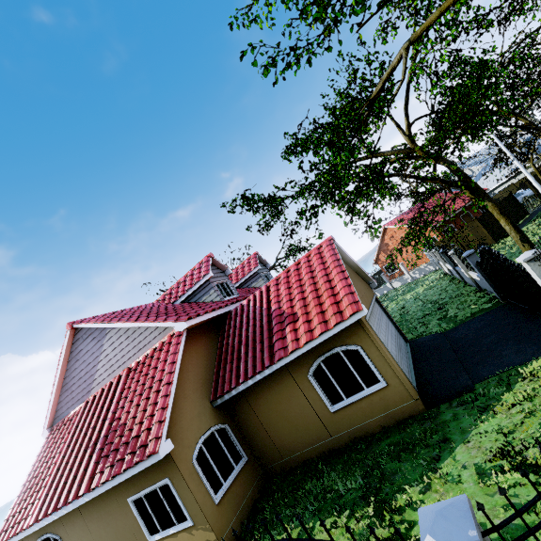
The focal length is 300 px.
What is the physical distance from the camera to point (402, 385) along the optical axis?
866 cm

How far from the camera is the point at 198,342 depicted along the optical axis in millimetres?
11991

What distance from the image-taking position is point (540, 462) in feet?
16.3

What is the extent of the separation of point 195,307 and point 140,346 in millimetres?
2809

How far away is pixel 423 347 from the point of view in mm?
12119

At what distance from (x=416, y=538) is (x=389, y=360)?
13.9 feet

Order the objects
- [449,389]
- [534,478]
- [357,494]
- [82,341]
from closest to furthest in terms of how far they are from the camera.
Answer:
[534,478], [357,494], [449,389], [82,341]

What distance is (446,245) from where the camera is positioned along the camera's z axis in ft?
92.2

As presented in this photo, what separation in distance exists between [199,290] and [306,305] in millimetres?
7165

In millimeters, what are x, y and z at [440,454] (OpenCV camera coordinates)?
(3729, 4062, 6566)

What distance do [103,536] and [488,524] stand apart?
1126cm

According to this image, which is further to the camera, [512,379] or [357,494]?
[512,379]

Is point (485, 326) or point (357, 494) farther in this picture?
point (485, 326)

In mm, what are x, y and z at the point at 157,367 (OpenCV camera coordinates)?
(-4092, 3536, 10798)

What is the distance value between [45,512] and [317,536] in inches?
377

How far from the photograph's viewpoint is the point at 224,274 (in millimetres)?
16914

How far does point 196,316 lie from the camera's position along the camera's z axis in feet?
38.5

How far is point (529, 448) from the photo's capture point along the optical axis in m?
5.42

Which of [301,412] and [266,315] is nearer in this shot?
[301,412]

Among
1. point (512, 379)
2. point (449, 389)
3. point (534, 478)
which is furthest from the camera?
point (449, 389)

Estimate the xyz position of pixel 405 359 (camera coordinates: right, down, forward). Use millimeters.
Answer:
(4911, 3300, 10996)

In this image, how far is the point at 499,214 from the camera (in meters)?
14.7

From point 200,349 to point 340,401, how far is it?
18.3 feet
